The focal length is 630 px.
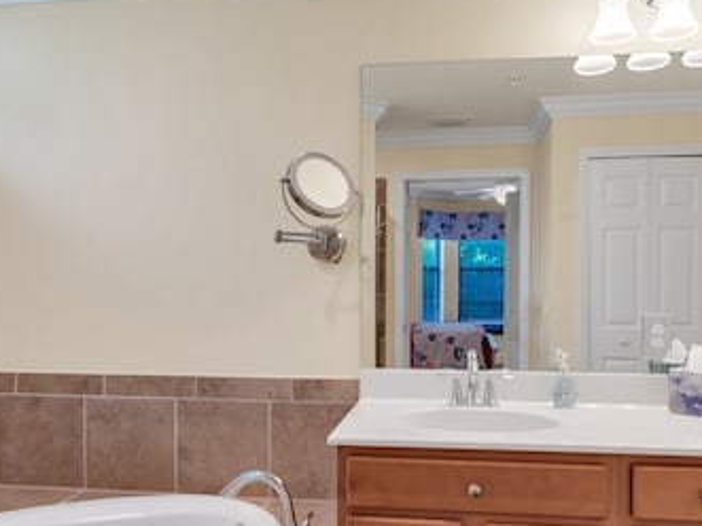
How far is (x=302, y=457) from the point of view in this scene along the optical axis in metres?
2.19

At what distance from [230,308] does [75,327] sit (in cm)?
60

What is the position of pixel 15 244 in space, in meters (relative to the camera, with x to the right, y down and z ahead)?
(-1.25, -0.06, 2.39)

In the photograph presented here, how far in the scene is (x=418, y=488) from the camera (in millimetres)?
1663

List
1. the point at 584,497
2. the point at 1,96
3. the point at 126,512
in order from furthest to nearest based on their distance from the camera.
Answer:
the point at 1,96
the point at 126,512
the point at 584,497

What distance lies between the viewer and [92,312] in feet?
7.68

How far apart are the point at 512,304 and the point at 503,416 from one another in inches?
15.9

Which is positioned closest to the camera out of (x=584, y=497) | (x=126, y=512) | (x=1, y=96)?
(x=584, y=497)

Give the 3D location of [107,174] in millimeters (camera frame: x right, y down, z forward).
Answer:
(-888, -318, 2338)

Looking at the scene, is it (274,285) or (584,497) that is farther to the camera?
(274,285)

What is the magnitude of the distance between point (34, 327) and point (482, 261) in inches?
65.4

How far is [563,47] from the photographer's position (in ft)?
6.95

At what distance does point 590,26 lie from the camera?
2099mm

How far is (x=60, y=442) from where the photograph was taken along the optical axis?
234cm

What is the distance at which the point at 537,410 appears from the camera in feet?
6.69

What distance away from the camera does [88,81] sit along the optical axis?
236 centimetres

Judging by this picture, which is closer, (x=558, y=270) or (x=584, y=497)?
(x=584, y=497)

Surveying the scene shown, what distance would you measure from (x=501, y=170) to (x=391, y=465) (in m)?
1.09

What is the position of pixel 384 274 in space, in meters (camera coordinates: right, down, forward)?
(0.12, 0.04, 2.22)

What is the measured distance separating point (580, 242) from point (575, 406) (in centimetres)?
54

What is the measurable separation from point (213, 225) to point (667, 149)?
5.14 ft

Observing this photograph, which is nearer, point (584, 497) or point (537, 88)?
point (584, 497)

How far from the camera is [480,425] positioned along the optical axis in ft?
6.57
